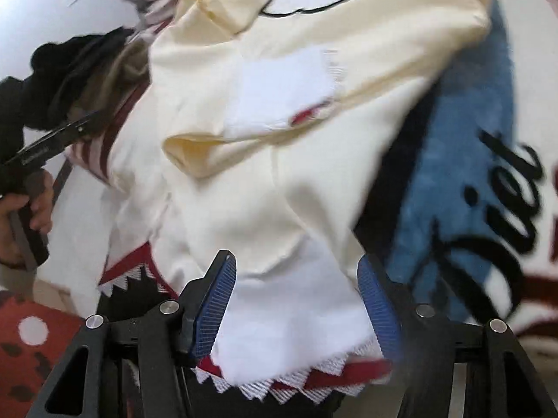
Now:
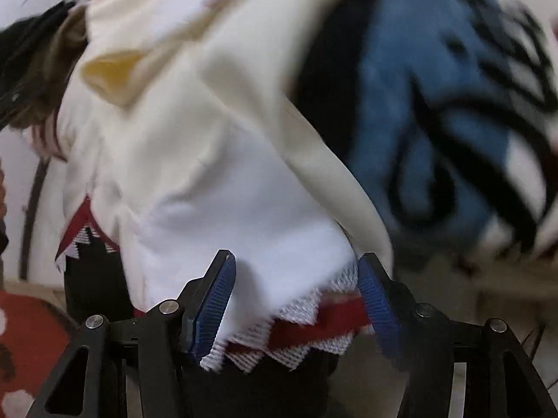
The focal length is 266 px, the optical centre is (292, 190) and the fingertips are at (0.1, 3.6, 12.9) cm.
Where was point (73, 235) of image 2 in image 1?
[125, 269]
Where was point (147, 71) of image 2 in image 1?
[225, 156]
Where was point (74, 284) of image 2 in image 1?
[114, 308]
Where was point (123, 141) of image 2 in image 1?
[196, 210]
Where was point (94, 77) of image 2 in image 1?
[173, 149]
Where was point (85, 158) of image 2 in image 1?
[149, 207]
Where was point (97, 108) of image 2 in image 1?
[166, 167]
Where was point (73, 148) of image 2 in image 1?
[135, 192]
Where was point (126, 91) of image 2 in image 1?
[201, 167]
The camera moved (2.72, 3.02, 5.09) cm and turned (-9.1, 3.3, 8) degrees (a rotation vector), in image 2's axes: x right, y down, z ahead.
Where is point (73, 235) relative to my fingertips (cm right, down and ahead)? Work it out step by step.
In image 1: (125, 269)
Lens distortion: too large to triangulate
Depth ~ 19.0 cm
Right of the camera ~ -21.2 cm
Down from the camera ~ 4.4 cm
Offset = (right, down, depth) - fingertips = (-21.2, 4.4, 19.0) - (0.1, 3.6, 12.9) = (-21.3, 0.8, 6.1) cm
Between the fingers? no
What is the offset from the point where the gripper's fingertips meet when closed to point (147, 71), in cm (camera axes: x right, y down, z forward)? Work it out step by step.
In image 1: (225, 156)
Lens distortion: too large to triangulate
Depth ~ 14.4 cm
Right of the camera ~ -9.6 cm
Down from the camera ~ -7.8 cm
Offset = (right, down, depth) - fingertips = (-9.6, -7.8, 14.4) - (0.1, 3.6, 12.9) = (-9.7, -11.4, 1.5) cm
Between the fingers? no
